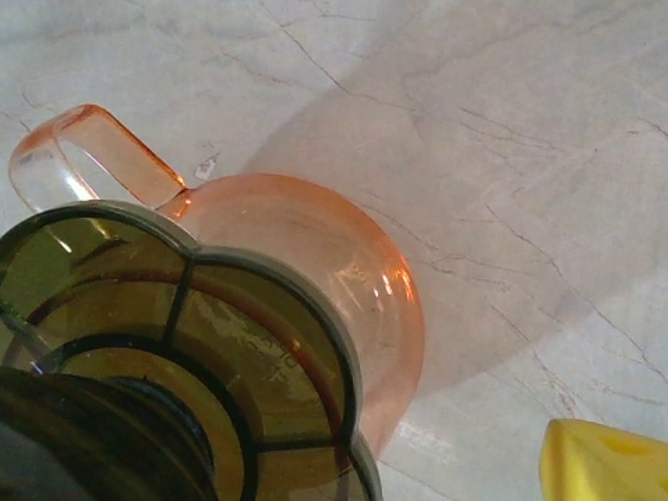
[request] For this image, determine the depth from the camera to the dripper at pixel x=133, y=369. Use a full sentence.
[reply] The z-distance from the camera to the dripper at pixel x=133, y=369 is 9.9 cm.
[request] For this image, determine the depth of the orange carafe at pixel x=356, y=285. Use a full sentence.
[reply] The z-distance from the camera to the orange carafe at pixel x=356, y=285 is 18.5 cm.
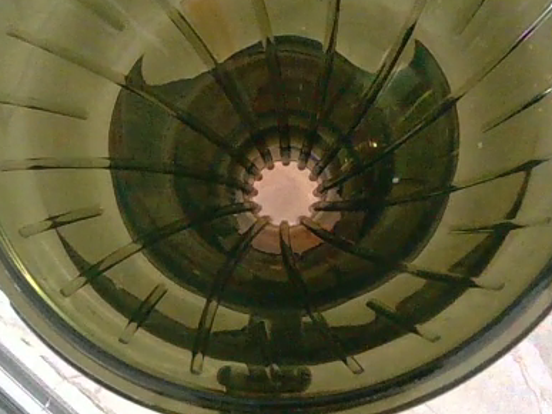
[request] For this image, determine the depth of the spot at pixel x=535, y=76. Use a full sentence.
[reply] The z-distance from the camera to the spot at pixel x=535, y=76 is 9.9 cm.
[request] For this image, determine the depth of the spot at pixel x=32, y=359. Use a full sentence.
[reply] The z-distance from the camera to the spot at pixel x=32, y=359 is 25.0 cm.
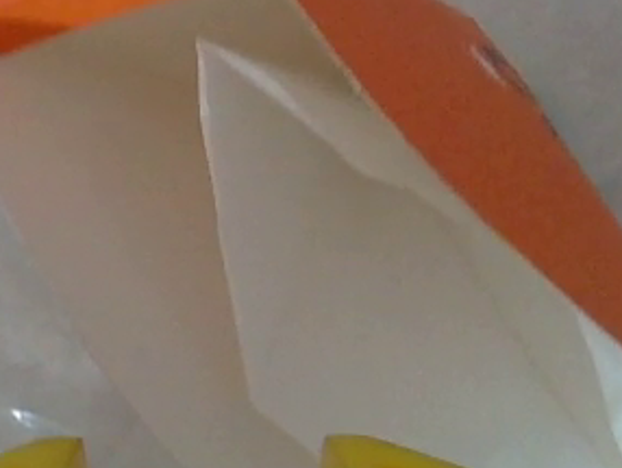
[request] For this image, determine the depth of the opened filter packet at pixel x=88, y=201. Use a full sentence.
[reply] The z-distance from the camera to the opened filter packet at pixel x=88, y=201 is 12.2 cm.
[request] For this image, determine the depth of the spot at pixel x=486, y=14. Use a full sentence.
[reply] The z-distance from the camera to the spot at pixel x=486, y=14 is 22.3 cm.
